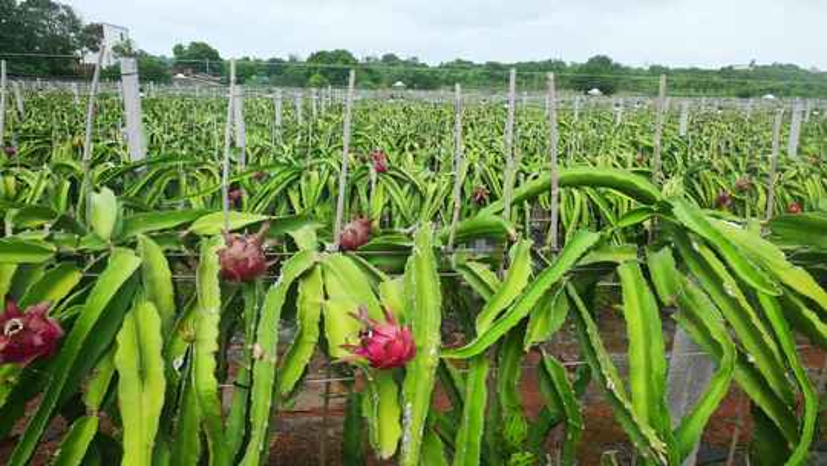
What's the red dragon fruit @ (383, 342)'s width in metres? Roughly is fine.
0.1 meters
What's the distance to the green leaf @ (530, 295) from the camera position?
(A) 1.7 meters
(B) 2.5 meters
A
